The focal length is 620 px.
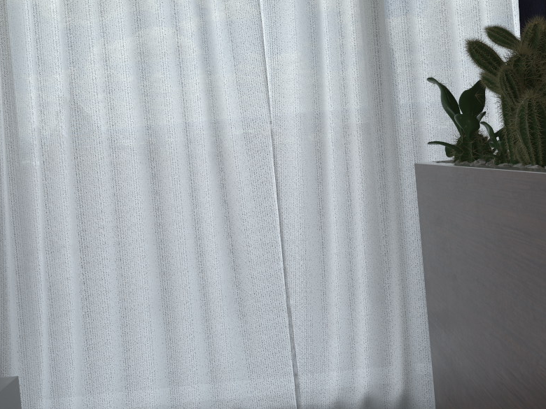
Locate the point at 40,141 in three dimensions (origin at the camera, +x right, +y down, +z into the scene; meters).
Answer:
(-0.84, -0.23, 2.26)

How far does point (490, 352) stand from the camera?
1073 millimetres

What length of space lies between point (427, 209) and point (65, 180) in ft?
4.72

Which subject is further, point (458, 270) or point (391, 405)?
point (391, 405)

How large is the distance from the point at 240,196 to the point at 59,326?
82cm

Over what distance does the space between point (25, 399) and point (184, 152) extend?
107 cm

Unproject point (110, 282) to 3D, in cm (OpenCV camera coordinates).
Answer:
(-60, 28, 233)

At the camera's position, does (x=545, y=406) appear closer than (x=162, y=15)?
Yes

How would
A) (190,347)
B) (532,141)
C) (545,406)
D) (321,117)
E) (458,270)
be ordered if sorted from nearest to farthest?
(545,406)
(532,141)
(458,270)
(321,117)
(190,347)

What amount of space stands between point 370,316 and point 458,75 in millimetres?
958

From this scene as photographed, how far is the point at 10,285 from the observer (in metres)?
2.33

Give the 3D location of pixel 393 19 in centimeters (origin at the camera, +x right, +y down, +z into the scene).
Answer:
(45, -68, 223)

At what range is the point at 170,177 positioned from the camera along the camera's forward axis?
2297mm

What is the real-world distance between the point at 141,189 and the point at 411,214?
1008 millimetres

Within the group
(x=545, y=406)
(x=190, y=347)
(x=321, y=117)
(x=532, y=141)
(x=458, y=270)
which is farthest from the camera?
(x=190, y=347)

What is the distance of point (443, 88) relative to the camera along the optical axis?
130cm

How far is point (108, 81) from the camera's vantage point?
2240 millimetres

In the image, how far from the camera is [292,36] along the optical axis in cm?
227

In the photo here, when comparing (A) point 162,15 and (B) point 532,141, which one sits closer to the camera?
(B) point 532,141

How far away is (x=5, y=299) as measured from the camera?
7.70 ft

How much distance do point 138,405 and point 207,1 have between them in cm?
150

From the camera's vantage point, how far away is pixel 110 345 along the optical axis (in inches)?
92.7

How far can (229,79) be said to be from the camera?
2.26 metres
